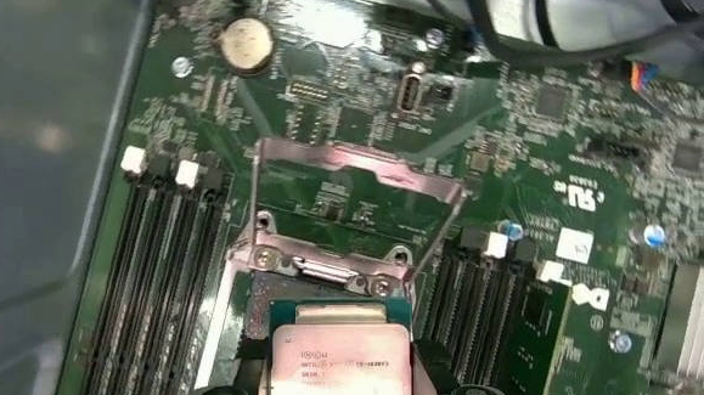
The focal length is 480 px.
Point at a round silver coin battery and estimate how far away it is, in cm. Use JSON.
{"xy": [248, 44], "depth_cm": 18.7}
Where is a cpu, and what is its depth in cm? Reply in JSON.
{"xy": [339, 388], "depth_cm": 14.8}
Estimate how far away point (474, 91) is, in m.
0.192
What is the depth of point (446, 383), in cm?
11.9
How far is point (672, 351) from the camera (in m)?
0.183
